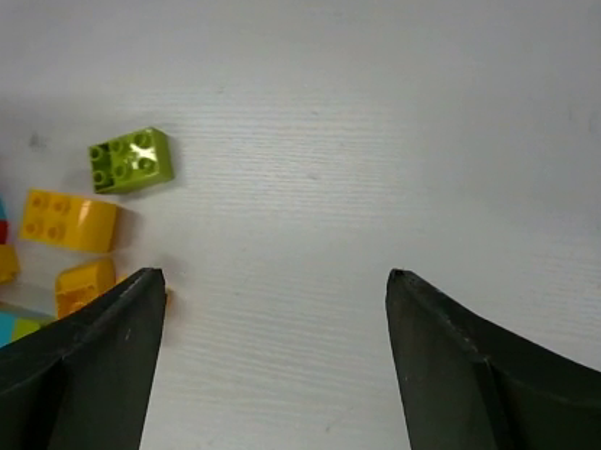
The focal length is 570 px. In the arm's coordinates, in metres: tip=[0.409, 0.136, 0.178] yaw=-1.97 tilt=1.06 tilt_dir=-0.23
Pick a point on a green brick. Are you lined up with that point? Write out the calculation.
Green brick: pixel (131, 161)
Where the gripper would land, going straight down: (370, 292)
Offset right in the image ≈ -0.141 m
Offset up in the image ≈ 0.080 m
Image right, in the arm's axes = (cos(yaw), sin(yaw)) = (cos(-1.97), sin(-1.97)) = (-0.389, -0.921)
Image up, in the arm's axes = (-sin(yaw), cos(yaw)) = (0.921, -0.389)
Move = offset right · image right + offset up · image up = -0.141 · (-0.389, -0.921) + 0.080 · (0.921, -0.389) = (0.129, 0.099) m
Target = tip + move = (0.409, 0.136) + (0.129, 0.099) = (0.538, 0.235) m
Length of the move = √(0.129² + 0.099²) = 0.163 m
Lined up (within 0.02 m)? 0.163 ≥ 0.02, so no
